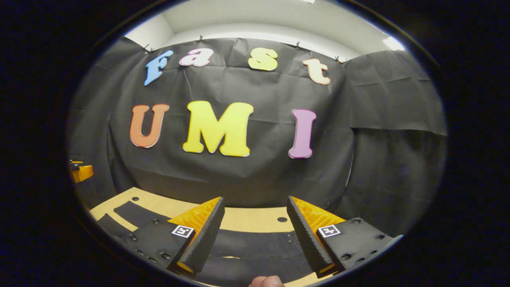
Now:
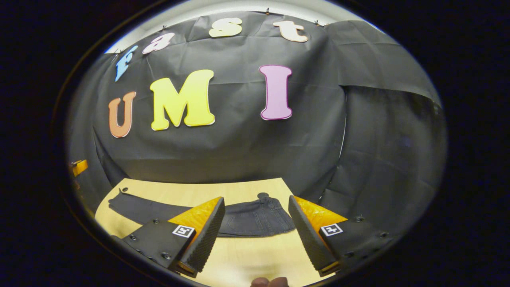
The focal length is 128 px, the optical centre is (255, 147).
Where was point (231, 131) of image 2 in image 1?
[263, 165]
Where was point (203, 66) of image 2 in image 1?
[243, 98]
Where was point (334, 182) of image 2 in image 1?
[338, 209]
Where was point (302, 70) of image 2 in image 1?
[323, 114]
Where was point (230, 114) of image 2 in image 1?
[264, 150]
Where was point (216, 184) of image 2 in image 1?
[238, 208]
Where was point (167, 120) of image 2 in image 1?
[202, 145]
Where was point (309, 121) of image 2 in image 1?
[324, 159]
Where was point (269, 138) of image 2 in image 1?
[292, 172]
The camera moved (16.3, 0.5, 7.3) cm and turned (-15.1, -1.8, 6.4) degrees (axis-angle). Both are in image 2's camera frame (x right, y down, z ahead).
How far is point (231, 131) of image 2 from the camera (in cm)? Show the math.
In image 1: (263, 165)
Lens distortion: small
Corrected for the turn = (263, 165) rotated by (15.1, 1.8, -6.4) degrees = (267, 130)
Shift in x = 267 - 231 = 36 px
Pixels from centre = 267 - 255 = 12 px
Depth = (focal length * move right - pixels from centre * move ahead) / shift = (128 * 16.3 - 12 * 7.3) / 36 = (2086.4 - 87.6) / 36 = 1998.8 / 36 = 55.5 cm
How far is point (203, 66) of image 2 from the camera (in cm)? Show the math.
In image 1: (243, 98)
Lens distortion: too large to triangulate
Estimated depth ~ 44.8 cm
